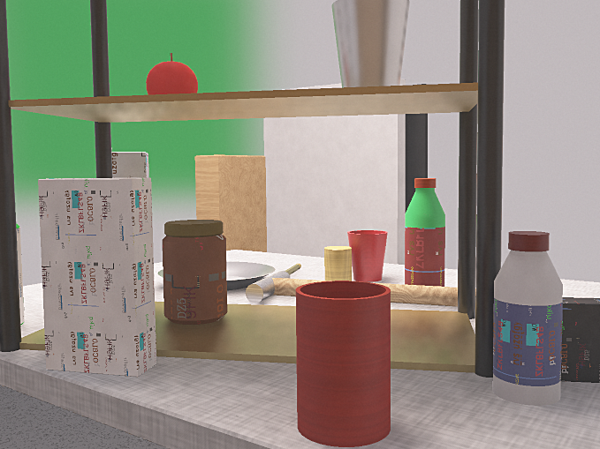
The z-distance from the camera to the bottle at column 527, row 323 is 45.4 cm.
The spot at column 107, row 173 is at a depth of 79.2 cm.
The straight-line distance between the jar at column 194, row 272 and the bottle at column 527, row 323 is 36.1 cm.
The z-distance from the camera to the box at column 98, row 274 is 52.8 cm.
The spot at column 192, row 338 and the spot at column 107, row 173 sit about 28.9 cm from each other.
